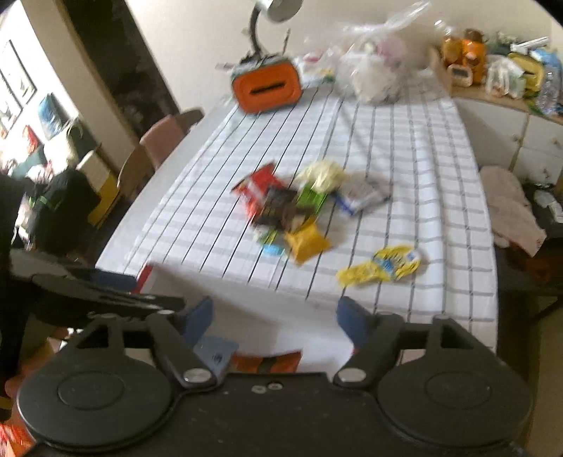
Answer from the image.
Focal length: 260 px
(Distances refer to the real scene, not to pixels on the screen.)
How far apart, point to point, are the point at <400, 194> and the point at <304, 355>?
30.8 cm.

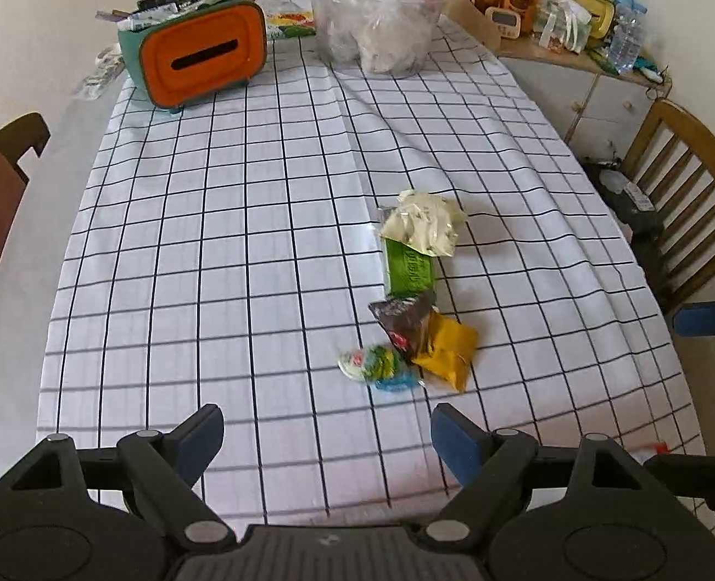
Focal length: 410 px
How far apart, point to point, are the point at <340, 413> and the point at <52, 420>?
26.6 cm.

